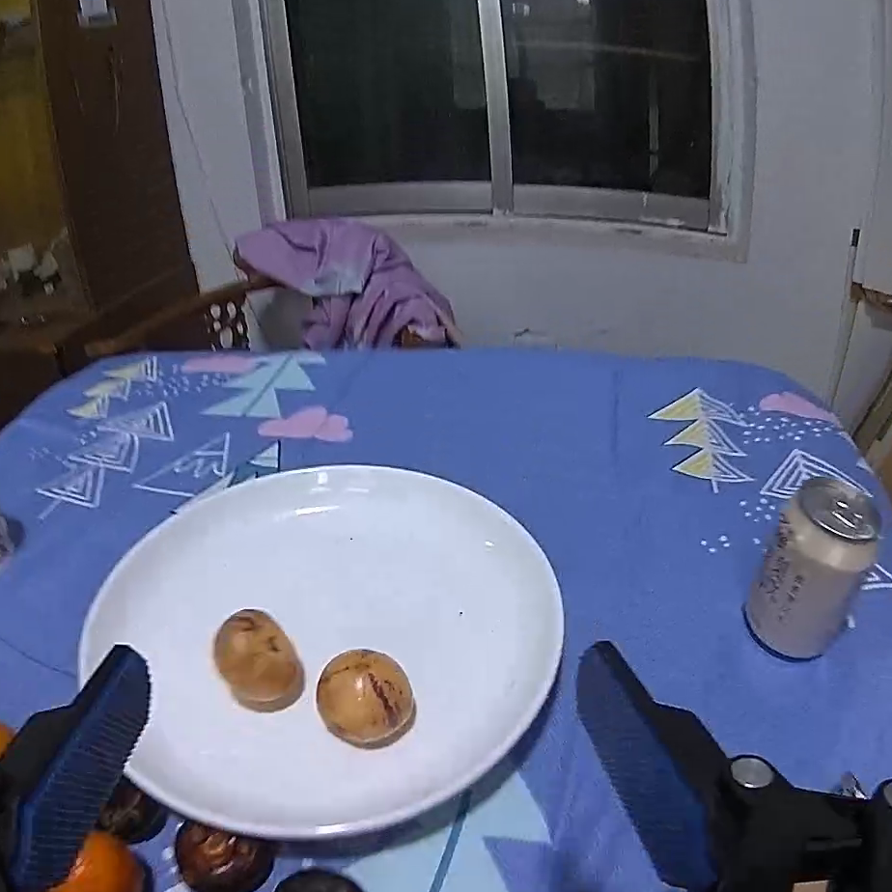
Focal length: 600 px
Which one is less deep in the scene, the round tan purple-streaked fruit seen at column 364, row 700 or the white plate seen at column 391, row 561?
The round tan purple-streaked fruit.
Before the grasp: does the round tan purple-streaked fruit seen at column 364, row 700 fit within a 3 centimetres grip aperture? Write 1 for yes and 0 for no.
0
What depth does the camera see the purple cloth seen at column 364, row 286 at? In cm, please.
107.8 centimetres.
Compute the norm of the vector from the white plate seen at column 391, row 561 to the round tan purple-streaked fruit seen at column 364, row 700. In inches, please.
5.0 inches.
